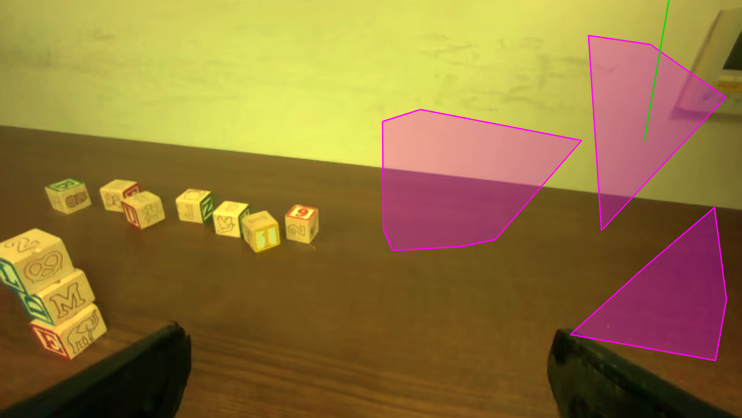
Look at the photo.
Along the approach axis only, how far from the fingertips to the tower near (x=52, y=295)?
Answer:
around 138 millimeters
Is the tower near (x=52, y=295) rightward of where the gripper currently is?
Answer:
no
